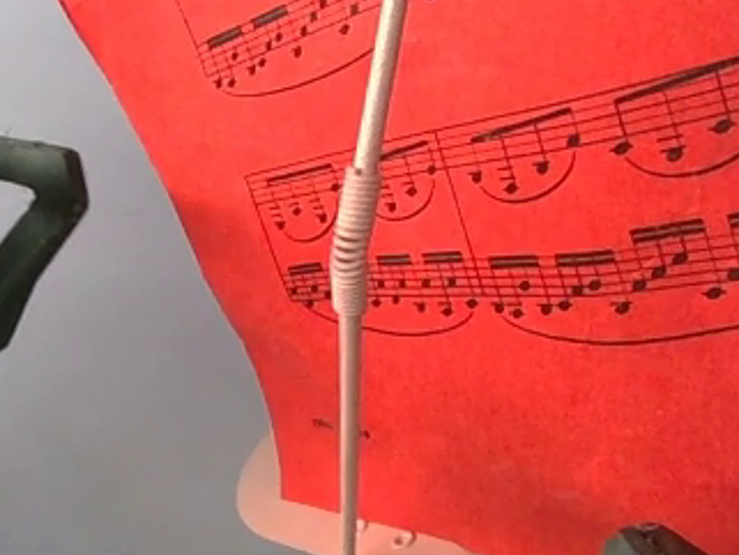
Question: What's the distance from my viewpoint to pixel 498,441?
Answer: Maybe 5.9 in.

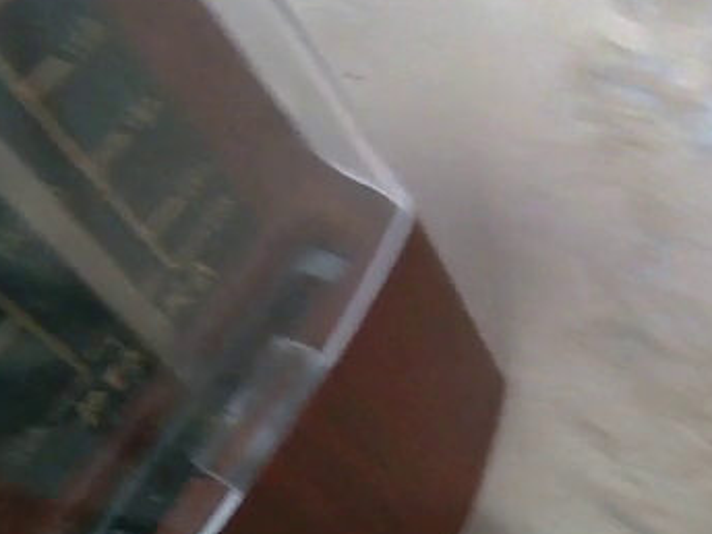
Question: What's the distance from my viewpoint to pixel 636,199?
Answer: Maybe 7.4 in.

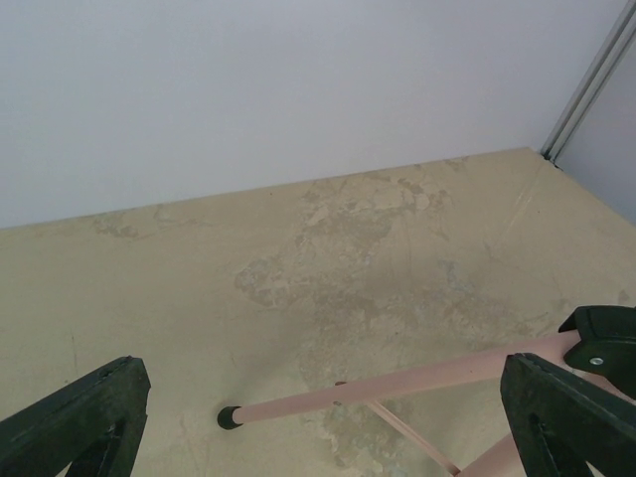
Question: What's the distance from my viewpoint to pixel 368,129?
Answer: Maybe 24.2 in.

